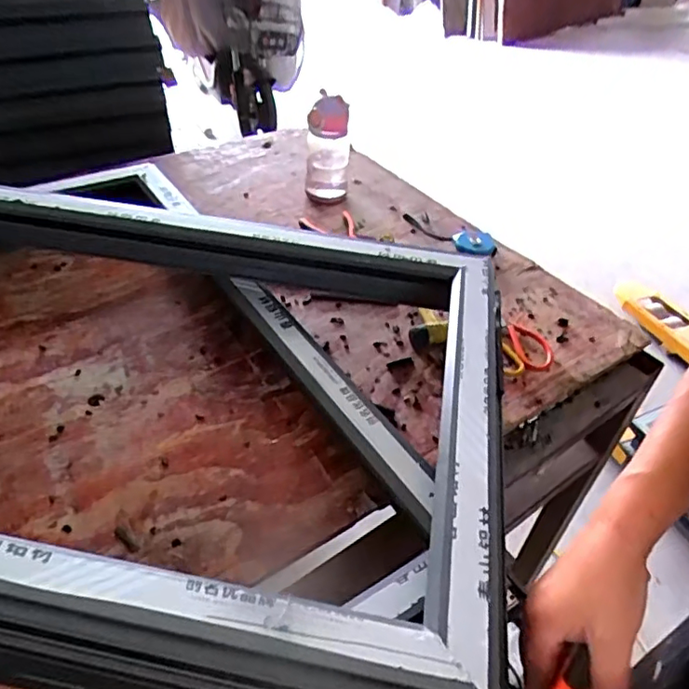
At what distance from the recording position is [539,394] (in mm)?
751

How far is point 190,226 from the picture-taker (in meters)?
0.700

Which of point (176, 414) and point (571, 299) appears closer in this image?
point (176, 414)

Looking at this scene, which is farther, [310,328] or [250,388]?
[310,328]

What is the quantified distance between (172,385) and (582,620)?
52.3 cm

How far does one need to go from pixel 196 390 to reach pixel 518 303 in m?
0.508

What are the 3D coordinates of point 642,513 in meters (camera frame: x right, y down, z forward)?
(0.199, 0.113, 0.386)

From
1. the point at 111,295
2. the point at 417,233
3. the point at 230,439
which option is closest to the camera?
the point at 230,439

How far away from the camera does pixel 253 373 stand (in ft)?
2.455

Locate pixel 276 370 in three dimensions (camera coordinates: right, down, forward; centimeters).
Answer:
(-8.9, 3.3, 75.3)

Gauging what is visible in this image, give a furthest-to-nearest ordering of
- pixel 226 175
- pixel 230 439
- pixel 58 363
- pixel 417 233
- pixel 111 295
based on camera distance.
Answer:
1. pixel 226 175
2. pixel 417 233
3. pixel 111 295
4. pixel 58 363
5. pixel 230 439

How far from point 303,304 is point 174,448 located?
302 millimetres

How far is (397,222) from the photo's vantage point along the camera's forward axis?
1.075m

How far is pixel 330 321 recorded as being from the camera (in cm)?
83.9

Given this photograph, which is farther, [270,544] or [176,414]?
[176,414]

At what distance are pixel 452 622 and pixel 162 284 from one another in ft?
2.196

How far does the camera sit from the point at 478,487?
44.6cm

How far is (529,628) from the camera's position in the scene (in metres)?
0.400

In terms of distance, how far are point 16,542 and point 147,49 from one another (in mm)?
1529

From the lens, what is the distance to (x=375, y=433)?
58.0 centimetres

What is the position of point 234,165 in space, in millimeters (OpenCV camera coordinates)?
(-227, -369, 1187)

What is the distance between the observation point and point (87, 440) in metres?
0.652

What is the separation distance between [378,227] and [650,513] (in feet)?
2.483
